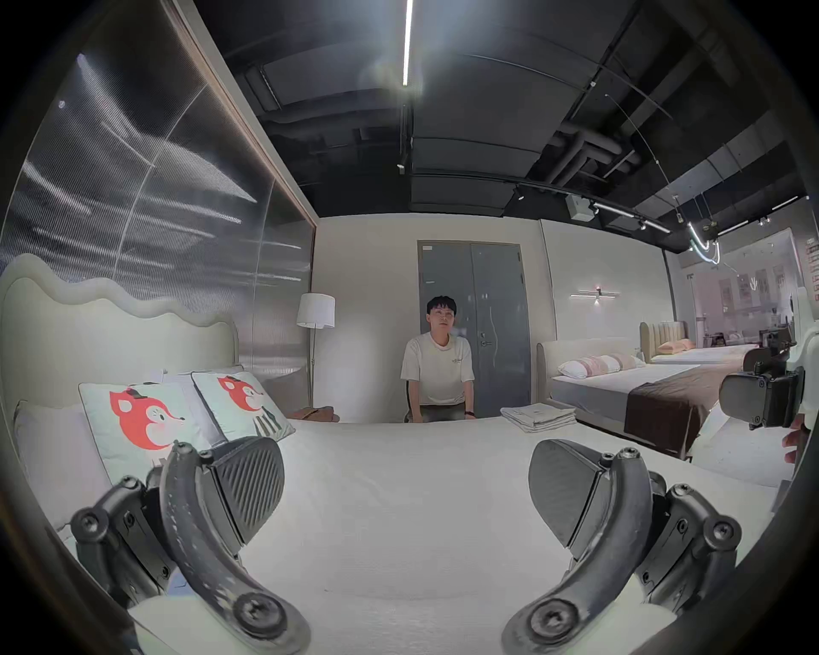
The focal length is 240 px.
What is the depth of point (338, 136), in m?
2.462
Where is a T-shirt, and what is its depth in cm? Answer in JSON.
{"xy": [442, 369], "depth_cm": 147.9}
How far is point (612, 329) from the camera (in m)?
2.940
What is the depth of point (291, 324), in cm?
234.5
